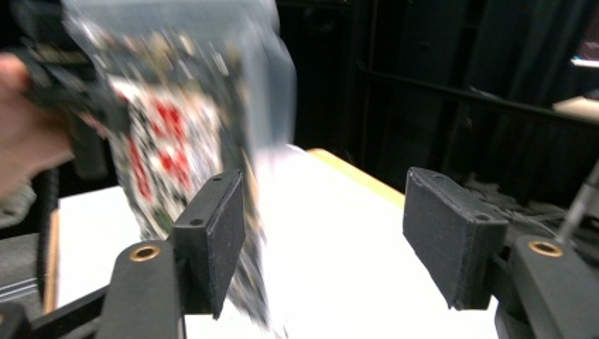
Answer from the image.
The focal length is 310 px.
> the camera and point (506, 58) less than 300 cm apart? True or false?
True.
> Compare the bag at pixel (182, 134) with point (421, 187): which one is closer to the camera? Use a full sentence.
In this photo, of the bag at pixel (182, 134) and point (421, 187), the one closer to the camera is point (421, 187).
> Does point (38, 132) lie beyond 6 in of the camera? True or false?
True.
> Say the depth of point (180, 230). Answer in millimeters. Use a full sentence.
From where the picture was taken, point (180, 230) is about 69 mm away.
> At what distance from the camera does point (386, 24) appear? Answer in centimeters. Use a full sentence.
Measured from the camera, point (386, 24) is 149.0 cm away.
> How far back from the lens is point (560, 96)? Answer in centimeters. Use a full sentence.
Along the camera's viewing axis, point (560, 96) is 164.4 cm out.
